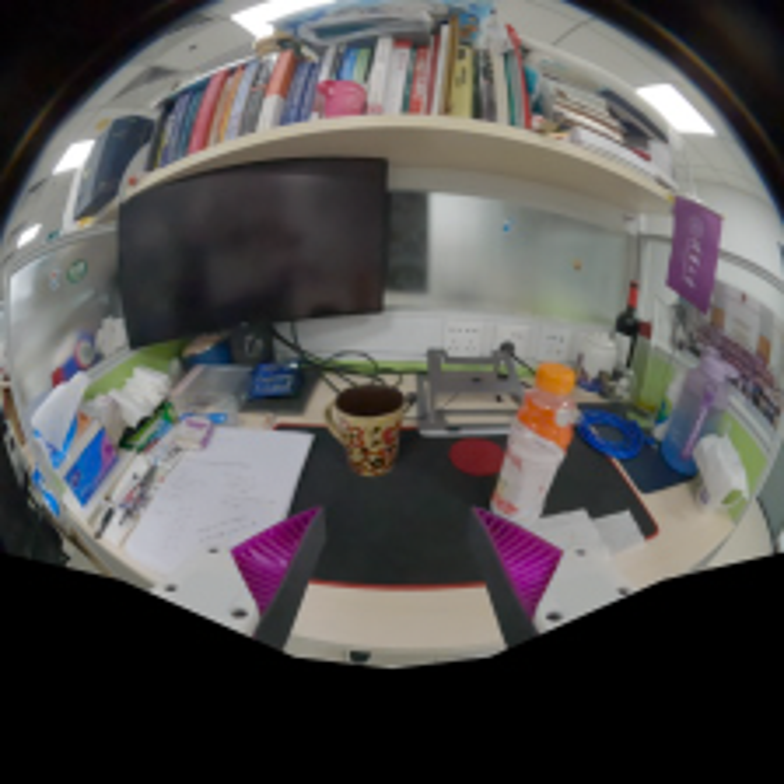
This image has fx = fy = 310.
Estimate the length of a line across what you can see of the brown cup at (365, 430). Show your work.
Actual size ≈ 12.2 cm
Endpoints: (365, 386), (365, 474)
Size in the image = 474 − 386 = 88 px
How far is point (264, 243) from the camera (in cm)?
47.4
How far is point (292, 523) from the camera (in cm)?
11.6
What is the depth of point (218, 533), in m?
0.295
